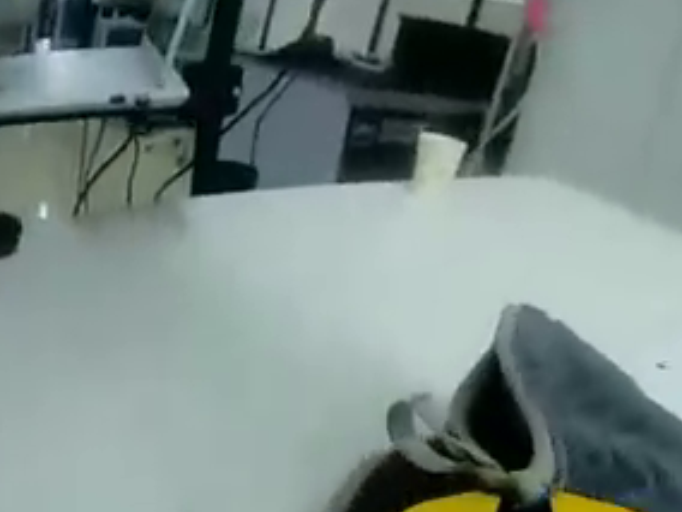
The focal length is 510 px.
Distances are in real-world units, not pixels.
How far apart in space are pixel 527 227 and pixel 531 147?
2.079 meters

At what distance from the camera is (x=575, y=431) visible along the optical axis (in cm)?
19.3

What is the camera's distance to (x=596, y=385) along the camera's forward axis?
213mm

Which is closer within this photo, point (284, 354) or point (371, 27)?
point (284, 354)

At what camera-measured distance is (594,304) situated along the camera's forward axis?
485mm

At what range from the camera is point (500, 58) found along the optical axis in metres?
2.647

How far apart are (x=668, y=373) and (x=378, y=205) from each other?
0.408 m

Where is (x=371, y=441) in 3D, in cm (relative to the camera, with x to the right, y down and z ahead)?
(1.3, 10.5, 27.8)

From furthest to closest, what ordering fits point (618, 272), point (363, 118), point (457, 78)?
point (457, 78) → point (363, 118) → point (618, 272)

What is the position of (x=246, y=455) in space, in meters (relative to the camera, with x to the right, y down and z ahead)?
(-0.056, 0.103, 0.256)

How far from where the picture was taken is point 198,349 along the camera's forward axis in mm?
332

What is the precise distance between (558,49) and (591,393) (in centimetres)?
262.6

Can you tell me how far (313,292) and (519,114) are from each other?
248.2cm

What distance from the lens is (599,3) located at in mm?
2154

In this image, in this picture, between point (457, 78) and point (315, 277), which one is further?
point (457, 78)

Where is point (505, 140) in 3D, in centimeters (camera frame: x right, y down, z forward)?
(89.2, -64.8, 266.1)

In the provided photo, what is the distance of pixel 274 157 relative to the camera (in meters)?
2.424

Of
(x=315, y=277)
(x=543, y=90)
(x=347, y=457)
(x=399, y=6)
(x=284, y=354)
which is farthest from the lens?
(x=399, y=6)

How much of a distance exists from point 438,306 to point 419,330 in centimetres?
5.0

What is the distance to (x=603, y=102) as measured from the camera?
2260 mm

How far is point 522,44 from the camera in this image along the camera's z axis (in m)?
2.397

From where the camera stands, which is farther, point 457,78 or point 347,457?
point 457,78

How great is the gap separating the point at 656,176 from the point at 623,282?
6.948 feet
